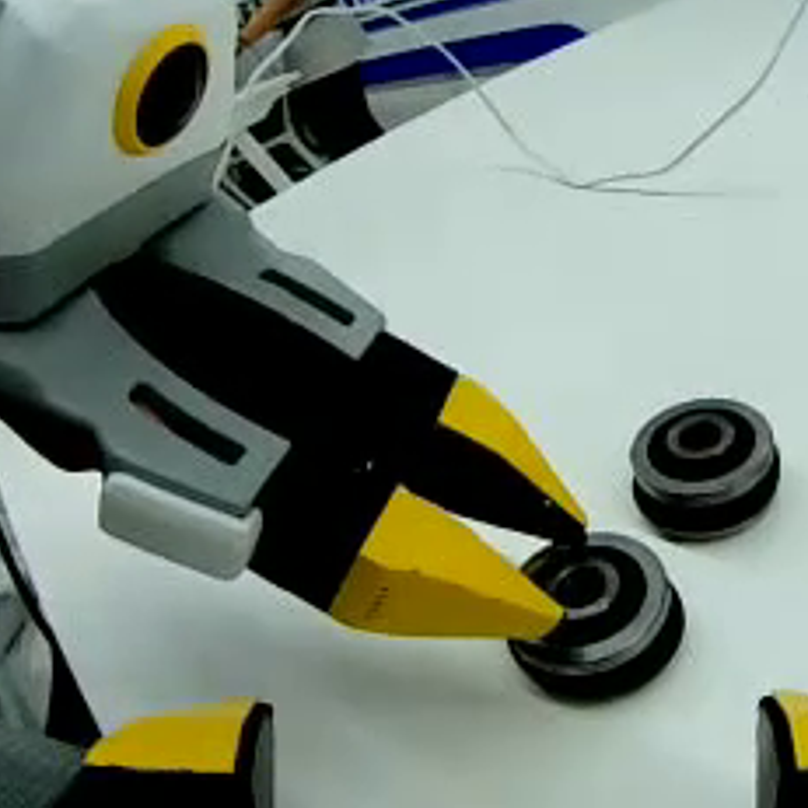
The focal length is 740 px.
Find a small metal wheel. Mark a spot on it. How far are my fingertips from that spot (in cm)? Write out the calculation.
Where the fingertips would meet: pixel (535, 695), depth ≈ 12.5 cm
Small metal wheel: pixel (704, 456), depth ≈ 19.7 cm
Ahead = object depth − fingertip depth = 19.7 − 12.5 = 7.2 cm
Right of the fingertips ≈ 4.8 cm
Down from the fingertips ≈ -3.5 cm
Distance = √(ahead² + right² + down²) = √(7.2² + 4.8² + (-3.5)²) = 9.3 cm
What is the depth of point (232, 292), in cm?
16.2
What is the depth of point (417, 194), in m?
0.56
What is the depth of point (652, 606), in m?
0.16
